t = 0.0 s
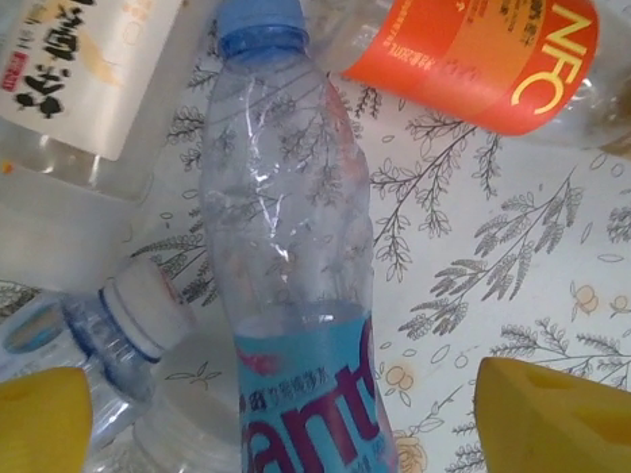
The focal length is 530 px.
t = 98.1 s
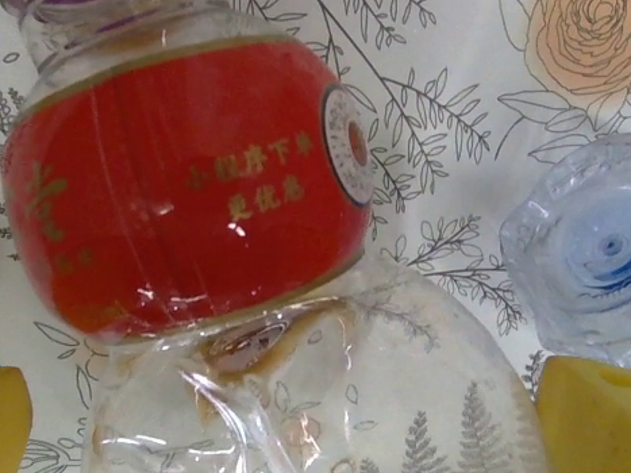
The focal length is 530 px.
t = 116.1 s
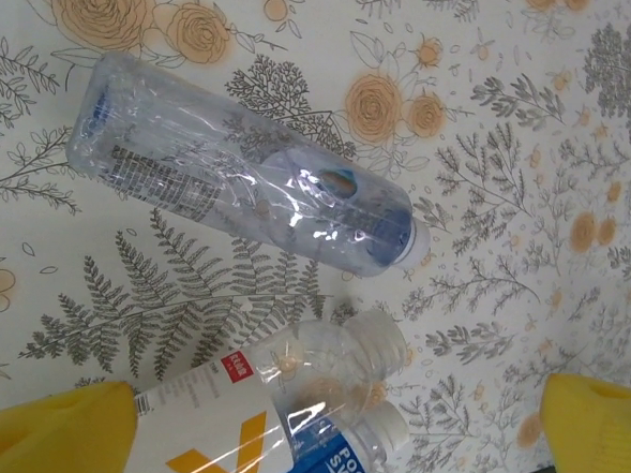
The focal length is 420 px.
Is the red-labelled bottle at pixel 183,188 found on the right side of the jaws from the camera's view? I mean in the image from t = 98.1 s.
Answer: No.
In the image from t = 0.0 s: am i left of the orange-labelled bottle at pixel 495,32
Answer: Yes.
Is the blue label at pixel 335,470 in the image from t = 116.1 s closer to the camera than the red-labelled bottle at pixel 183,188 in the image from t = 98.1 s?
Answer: No.
